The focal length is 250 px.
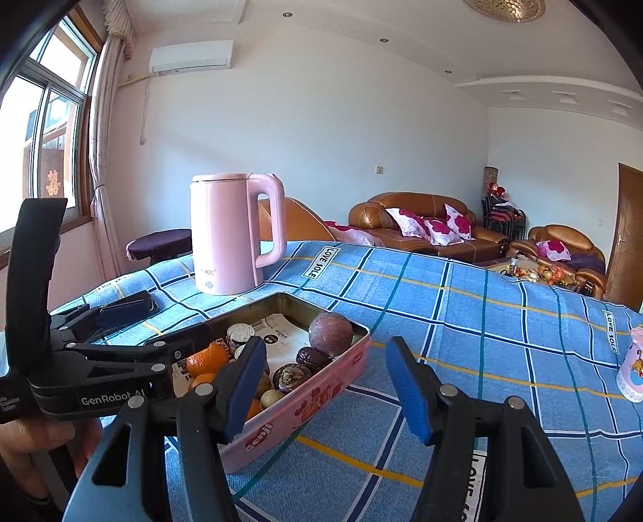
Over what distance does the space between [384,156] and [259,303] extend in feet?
9.245

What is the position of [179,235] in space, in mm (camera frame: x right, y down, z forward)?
(-1134, -319, 1670)

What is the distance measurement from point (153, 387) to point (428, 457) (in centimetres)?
20.2

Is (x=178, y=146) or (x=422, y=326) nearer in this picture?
(x=422, y=326)

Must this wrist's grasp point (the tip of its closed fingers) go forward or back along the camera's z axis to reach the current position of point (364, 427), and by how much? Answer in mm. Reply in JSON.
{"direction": "forward", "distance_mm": 57}

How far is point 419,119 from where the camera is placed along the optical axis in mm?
2599

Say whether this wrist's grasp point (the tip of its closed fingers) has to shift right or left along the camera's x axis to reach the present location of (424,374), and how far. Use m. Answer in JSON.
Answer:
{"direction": "right", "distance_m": 0.038}

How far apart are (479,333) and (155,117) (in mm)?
2588

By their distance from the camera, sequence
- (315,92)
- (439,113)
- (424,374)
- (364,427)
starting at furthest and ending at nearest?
(439,113) > (315,92) > (364,427) > (424,374)

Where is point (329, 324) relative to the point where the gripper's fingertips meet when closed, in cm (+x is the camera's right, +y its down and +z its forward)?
(0.4, 1.1, 11.4)

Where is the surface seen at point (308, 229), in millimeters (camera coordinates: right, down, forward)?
(-81, -233, 1209)

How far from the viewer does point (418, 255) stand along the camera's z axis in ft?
1.502

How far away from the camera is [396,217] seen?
231.5cm

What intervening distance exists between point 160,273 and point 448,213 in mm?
3099

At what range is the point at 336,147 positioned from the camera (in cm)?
233.9

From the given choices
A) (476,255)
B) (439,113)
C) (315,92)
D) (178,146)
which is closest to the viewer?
(178,146)

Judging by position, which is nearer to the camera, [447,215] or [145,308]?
[145,308]

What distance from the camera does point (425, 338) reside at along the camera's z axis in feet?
0.991

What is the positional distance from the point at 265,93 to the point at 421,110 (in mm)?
2046

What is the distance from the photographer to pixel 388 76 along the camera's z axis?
2.222 meters

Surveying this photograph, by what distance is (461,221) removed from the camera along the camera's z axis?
2.697 metres

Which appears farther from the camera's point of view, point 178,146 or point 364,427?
point 178,146

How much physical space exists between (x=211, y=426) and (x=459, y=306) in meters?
0.373

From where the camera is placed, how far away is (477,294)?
35.2 cm

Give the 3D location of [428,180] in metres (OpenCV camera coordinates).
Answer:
(1.404, -1.299, 2.956)

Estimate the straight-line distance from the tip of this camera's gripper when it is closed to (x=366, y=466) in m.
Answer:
0.118

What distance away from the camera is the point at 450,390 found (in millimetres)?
74
